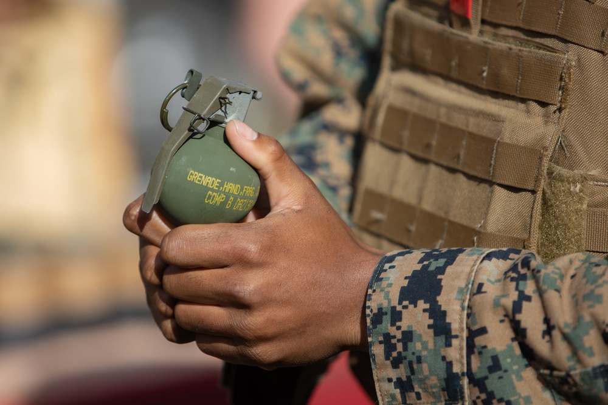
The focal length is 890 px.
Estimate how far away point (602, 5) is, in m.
0.477
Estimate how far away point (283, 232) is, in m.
0.473
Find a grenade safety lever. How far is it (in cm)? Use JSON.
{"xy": [196, 121], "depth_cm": 48.0}
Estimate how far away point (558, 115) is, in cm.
49.6
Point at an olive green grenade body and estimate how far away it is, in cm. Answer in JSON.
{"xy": [203, 157], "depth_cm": 47.4}
